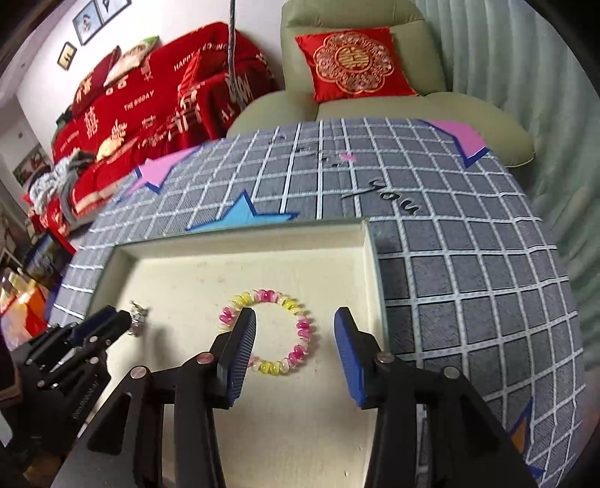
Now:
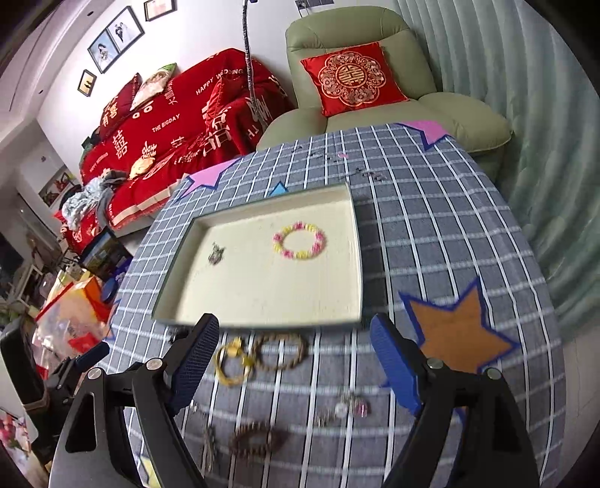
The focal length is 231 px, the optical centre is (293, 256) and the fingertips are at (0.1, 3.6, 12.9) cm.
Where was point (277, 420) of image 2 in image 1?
out of view
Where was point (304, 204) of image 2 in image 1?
[277, 248]
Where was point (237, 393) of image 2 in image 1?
out of view
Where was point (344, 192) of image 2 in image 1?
[353, 234]
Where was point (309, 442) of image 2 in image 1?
out of view
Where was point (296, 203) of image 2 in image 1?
[264, 244]
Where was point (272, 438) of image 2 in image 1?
out of view
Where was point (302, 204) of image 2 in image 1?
[274, 246]
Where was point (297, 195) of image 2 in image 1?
[264, 232]
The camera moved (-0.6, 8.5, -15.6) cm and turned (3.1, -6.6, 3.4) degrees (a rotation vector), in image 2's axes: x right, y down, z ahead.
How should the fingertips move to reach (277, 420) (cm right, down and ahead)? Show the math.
Match in image 1: out of view, so can't triangulate
Estimated depth ~ 19.1 cm
Right of the camera ~ -1.6 cm
Down from the camera ~ 16.7 cm
From the fingertips = (right, down, depth) - fingertips = (-1.6, 16.7, 19.1) - (0.1, 3.6, 12.9) = (-1.7, 13.1, 6.2) cm
Between the fingers? no
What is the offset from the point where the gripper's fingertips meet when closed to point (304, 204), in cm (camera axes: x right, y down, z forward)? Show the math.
Match in image 1: (277, 248)
Lens distortion: small
With the camera's turn undone = (277, 248) rotated by (-3.1, 6.6, -3.4) degrees = (304, 261)
Disparity in y = 261 - 204 = 57 px
Pixels from centre = 261 - 256 = 5 px
Depth = (focal length * move down - pixels from centre * move ahead) / disparity = (231 * 8.5 - 5 * (-15.6)) / 57 = (1963.5 - (-78)) / 57 = 2041.5 / 57 = 35.8 cm
Right of the camera = (x - centre x) * depth / focal length = (304 - 293) * 35.8 / 231 = 1.7 cm
Down from the camera = (y - centre y) * depth / focal length = (204 - 256) * 35.8 / 231 = -8.1 cm
From the fingertips = (right, down, depth) - fingertips = (1.7, -8.1, 35.8) - (0.1, 3.6, 12.9) = (1.6, -11.7, 22.9) cm
Between the fingers? no
